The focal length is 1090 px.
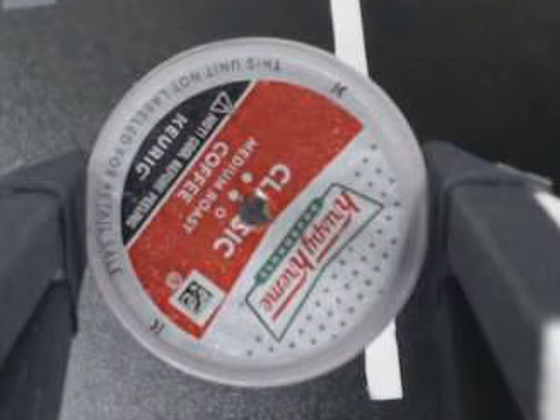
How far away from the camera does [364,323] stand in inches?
4.64

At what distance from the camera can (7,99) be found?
0.351m

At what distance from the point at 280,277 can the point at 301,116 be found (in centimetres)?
1.8

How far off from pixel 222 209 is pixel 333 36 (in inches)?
9.16

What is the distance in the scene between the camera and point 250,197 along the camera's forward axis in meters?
0.119

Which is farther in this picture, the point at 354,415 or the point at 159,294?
the point at 354,415

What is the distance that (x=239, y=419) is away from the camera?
0.294m

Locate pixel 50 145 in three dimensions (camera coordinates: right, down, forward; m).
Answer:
(-0.072, -0.020, 0.341)

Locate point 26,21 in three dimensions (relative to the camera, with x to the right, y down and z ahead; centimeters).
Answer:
(-8.6, -6.4, 36.3)

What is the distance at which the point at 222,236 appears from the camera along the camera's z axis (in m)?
0.120

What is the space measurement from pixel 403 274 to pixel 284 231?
14mm

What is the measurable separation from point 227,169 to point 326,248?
1.4 cm

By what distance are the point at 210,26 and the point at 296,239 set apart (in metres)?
0.243

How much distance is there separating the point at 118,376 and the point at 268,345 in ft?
0.632

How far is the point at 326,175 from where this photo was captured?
0.389ft

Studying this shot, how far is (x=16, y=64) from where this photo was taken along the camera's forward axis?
356 millimetres

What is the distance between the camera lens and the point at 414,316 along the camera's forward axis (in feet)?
0.987

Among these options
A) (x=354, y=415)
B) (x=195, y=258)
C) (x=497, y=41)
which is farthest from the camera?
(x=497, y=41)

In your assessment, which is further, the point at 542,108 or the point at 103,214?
the point at 542,108

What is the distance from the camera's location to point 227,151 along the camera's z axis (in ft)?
0.393

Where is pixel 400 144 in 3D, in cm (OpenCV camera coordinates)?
(1.3, -0.7, 11.8)

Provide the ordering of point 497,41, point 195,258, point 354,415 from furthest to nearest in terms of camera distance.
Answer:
point 497,41 → point 354,415 → point 195,258

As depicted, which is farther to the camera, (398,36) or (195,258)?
(398,36)
